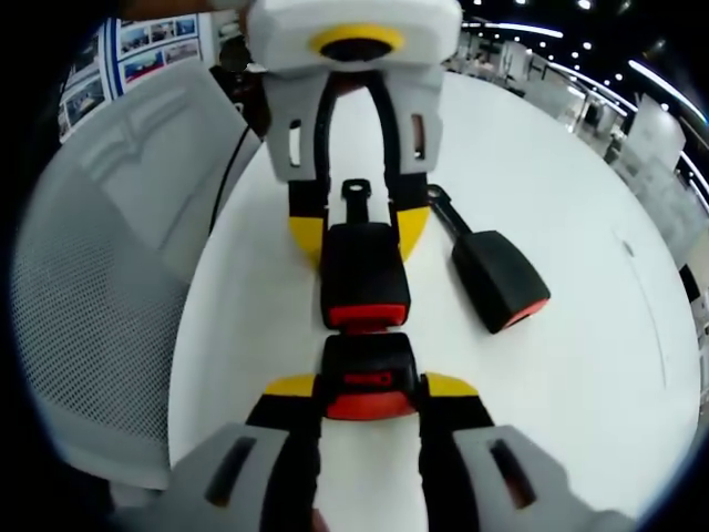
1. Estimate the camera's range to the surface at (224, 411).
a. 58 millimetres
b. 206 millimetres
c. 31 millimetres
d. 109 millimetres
d.
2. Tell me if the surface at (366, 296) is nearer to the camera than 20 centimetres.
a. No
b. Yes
b.
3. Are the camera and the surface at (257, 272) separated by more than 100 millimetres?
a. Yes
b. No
a.
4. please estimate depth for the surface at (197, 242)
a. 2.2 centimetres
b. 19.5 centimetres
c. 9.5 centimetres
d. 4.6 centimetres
b.
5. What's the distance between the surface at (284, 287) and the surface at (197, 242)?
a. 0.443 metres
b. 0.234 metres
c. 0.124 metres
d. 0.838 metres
c.
